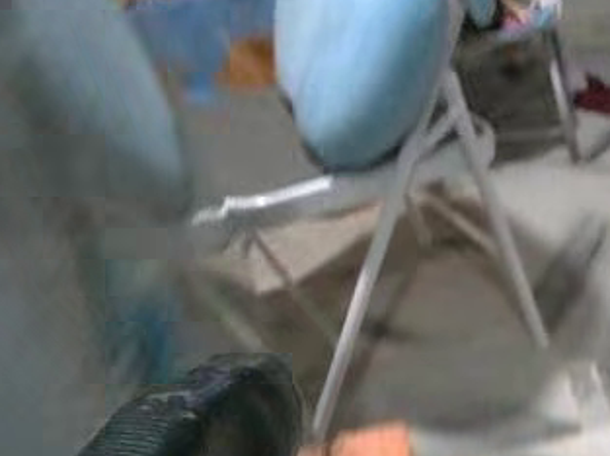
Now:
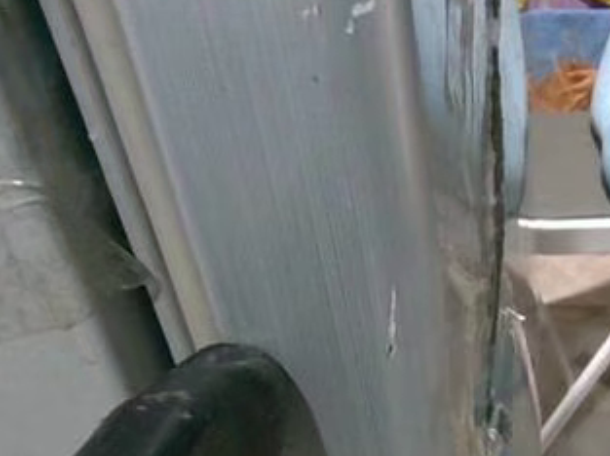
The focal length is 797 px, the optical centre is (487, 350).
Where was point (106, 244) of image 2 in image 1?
out of view
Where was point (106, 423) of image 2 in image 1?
on the gripper
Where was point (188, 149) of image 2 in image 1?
out of view
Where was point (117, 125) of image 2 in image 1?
out of view
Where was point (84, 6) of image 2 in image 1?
out of view
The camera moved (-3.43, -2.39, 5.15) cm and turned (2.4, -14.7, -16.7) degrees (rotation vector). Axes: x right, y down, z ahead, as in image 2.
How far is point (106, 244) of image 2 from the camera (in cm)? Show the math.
Same point in image 1: out of view, so can't triangulate
Estimated depth ~ 9.9 cm
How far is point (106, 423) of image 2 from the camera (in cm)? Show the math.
Same point in image 1: it moves with the camera, so can't triangulate
Estimated depth ~ 7.6 cm
